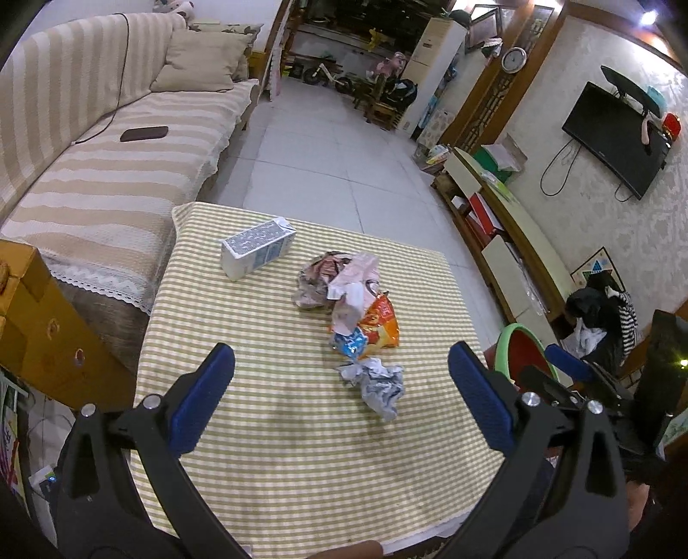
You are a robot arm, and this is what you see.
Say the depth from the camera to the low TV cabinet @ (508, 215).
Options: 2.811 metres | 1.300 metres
1.300 metres
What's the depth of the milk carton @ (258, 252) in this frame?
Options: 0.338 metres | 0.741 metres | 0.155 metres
0.338 metres
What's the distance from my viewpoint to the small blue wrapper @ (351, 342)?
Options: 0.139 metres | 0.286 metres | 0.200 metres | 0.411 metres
0.286 metres
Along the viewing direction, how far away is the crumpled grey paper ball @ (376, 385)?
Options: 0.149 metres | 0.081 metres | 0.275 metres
0.275 metres
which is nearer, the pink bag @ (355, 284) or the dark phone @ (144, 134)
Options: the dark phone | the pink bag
the pink bag
